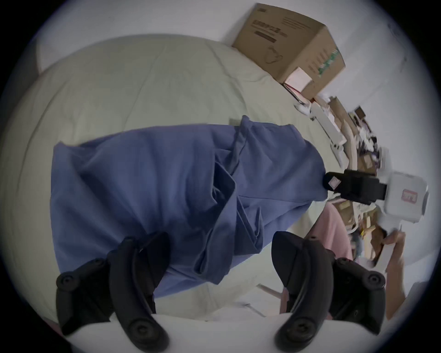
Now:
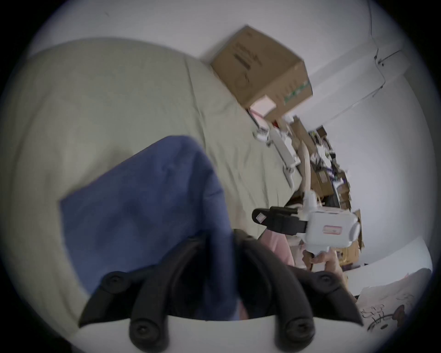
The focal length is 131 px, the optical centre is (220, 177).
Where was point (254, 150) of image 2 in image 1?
[299, 121]
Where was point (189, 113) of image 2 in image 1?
[221, 78]
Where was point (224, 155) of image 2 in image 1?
[268, 119]
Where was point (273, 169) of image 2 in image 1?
[322, 143]
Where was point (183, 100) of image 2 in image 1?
[212, 69]
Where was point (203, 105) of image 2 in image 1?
[235, 74]
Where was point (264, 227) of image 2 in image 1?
[323, 209]
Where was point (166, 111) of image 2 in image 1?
[194, 75]
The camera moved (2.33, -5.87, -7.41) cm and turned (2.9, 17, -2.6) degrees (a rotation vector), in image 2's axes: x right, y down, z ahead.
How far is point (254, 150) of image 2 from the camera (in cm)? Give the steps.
In image 1: (299, 121)
Lens distortion: too large to triangulate
Depth ≈ 54.7 cm
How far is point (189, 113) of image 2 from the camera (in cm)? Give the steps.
In image 1: (221, 78)
Lens distortion: too large to triangulate
Depth ≈ 36.8 cm
